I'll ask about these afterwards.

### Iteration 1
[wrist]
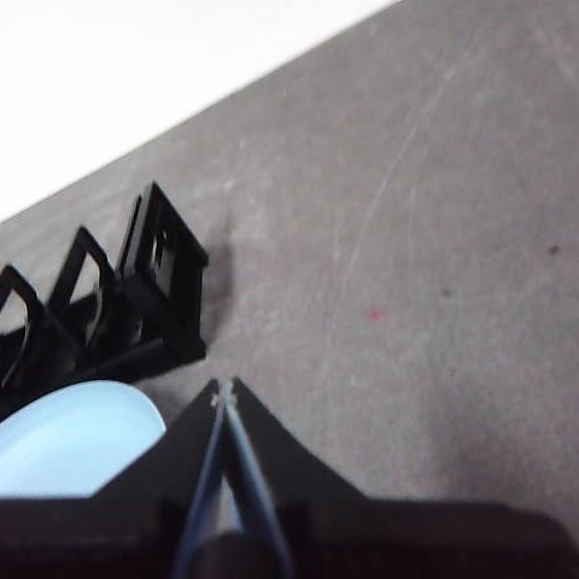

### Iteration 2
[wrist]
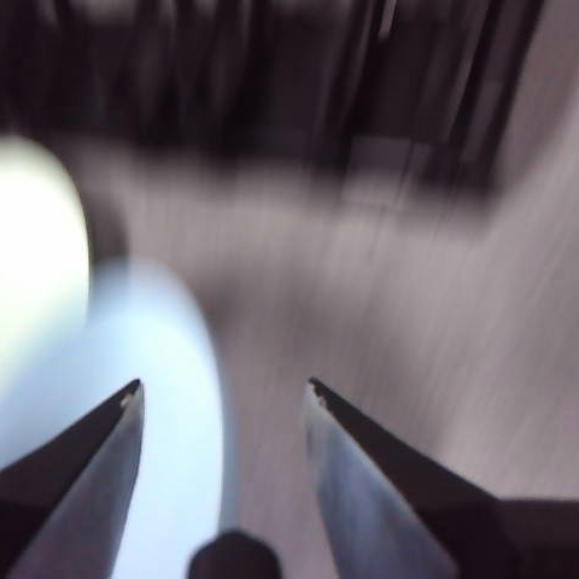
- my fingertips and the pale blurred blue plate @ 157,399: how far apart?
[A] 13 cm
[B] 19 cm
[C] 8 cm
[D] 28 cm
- B
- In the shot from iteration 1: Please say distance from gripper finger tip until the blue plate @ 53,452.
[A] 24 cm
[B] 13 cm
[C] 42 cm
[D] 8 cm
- A
